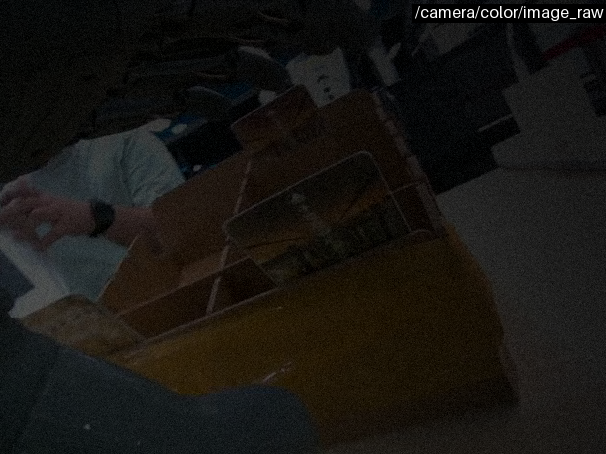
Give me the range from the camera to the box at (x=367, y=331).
14.7 centimetres

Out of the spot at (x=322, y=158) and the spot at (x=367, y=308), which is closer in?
The spot at (x=367, y=308)

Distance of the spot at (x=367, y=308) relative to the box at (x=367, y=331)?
0.9 centimetres

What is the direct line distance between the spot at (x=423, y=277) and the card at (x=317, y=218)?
4.0 centimetres

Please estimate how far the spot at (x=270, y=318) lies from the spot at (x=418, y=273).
5.4 centimetres

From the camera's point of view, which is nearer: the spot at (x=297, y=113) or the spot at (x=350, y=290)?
The spot at (x=350, y=290)

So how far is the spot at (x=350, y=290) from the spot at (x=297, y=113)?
14.6 centimetres

